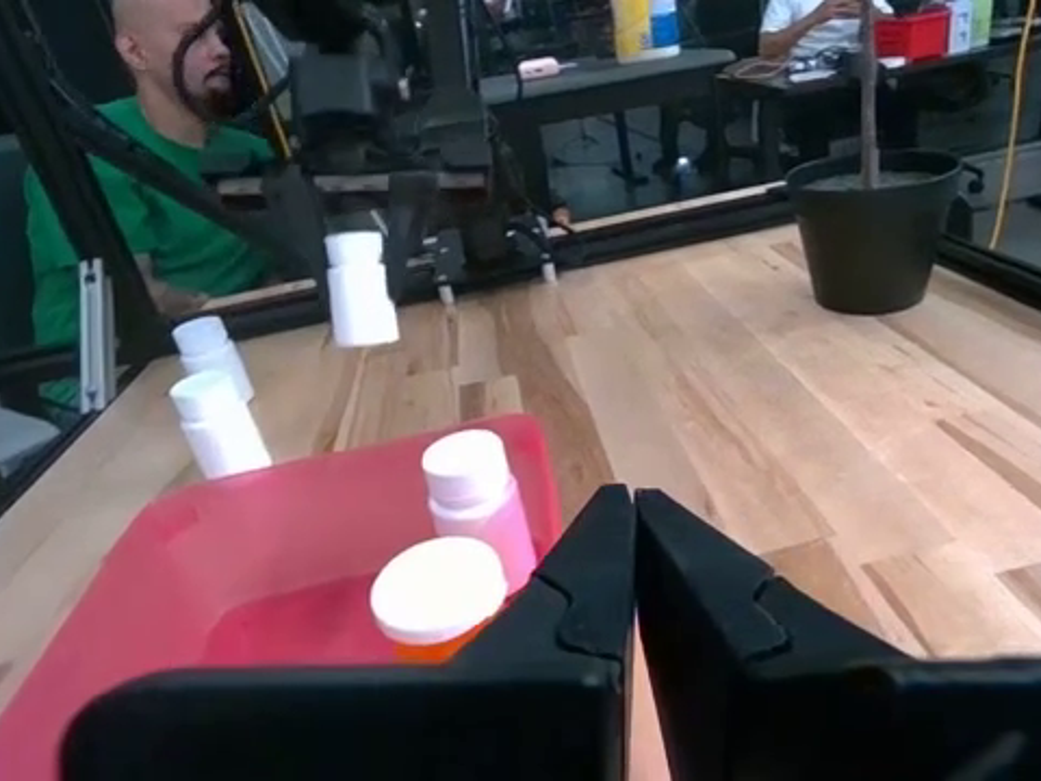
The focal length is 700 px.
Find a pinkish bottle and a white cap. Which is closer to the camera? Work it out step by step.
Pinkish bottle: pixel (471, 487), depth ~ 30.1 cm
White cap: pixel (439, 589), depth ~ 23.8 cm
Comparison: 23.8 < 30.1
Answer: white cap
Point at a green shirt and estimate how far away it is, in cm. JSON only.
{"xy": [207, 246], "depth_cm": 131.2}
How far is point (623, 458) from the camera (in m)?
0.416
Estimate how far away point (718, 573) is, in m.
0.073
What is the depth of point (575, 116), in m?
1.281
